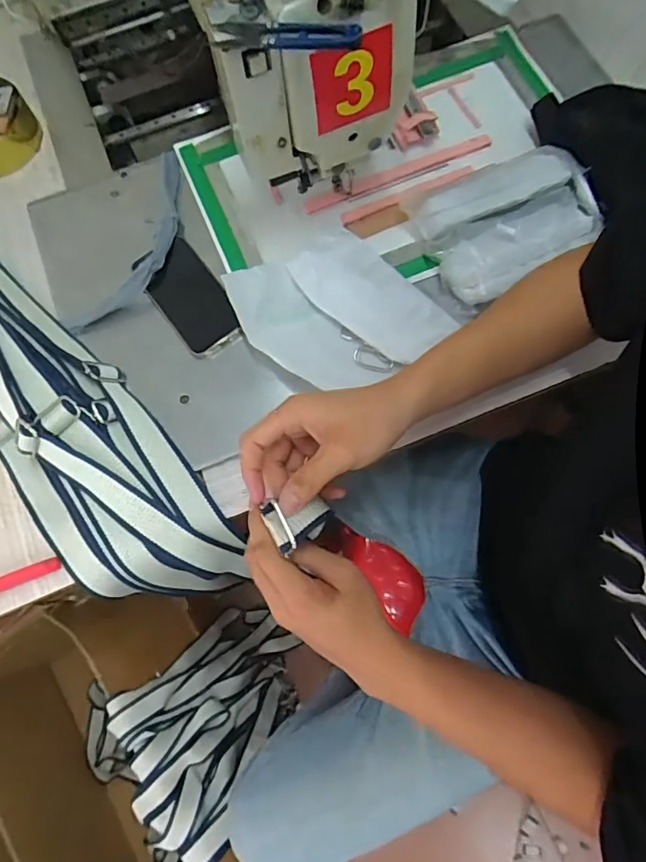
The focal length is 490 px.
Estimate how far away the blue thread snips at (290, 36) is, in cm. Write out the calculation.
Endpoints: (219, 32), (363, 35)
True span ≈ 10.4 cm
Span in the image = √((363 − 219)² + (35 − 32)²) = 144 px
Depth = focal length × true span / span in the image = 490 × 10.4 / 144 = 35.4 cm
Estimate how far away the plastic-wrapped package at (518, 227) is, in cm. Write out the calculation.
Endpoints: (430, 253), (584, 171)
True span ≈ 19.2 cm
Span in the image = √((584 − 430)² + (253 − 171)²) = 174 px
Depth = focal length × true span / span in the image = 490 × 19.2 / 174 = 54.1 cm
